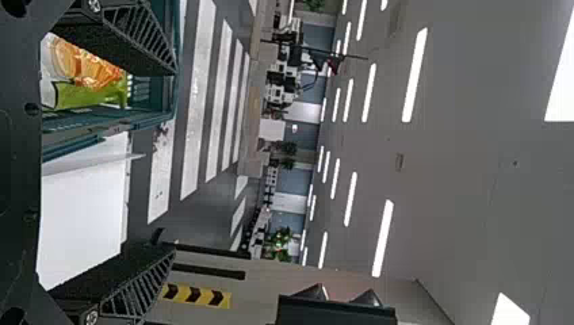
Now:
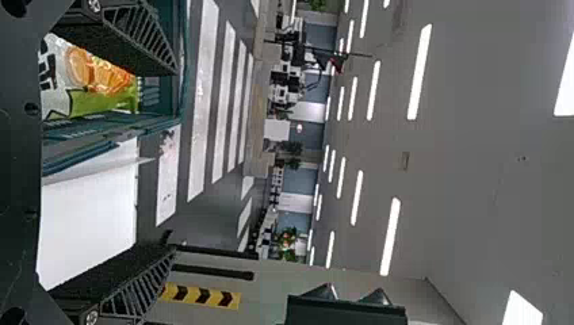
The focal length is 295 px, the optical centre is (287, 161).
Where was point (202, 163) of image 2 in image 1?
[196, 161]
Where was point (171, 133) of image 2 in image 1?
[165, 130]
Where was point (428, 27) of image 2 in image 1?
[424, 31]
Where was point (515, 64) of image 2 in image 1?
[508, 69]
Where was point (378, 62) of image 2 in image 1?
[374, 65]
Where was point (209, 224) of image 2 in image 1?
[201, 222]
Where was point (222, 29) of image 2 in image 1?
[219, 28]
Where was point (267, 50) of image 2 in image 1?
[264, 50]
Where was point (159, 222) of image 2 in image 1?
[150, 220]
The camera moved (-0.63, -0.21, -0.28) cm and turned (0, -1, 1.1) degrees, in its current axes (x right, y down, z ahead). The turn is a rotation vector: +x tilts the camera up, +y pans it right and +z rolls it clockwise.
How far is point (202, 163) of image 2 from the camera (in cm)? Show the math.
In image 1: (196, 161)
Lens distortion: small
Without the rotation = (196, 161) rotated by (0, 1, -1.1) degrees = (202, 163)
Parallax in x = 202 - 202 = 0 px, too small to triangulate
Estimated depth ~ 358.8 cm
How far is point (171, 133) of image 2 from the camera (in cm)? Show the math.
In image 1: (165, 130)
Lens distortion: small
Without the rotation = (165, 130) rotated by (0, 1, -1.1) degrees = (170, 133)
Parallax in x = 170 - 171 = -1 px, too small to triangulate
Estimated depth ~ 261.0 cm
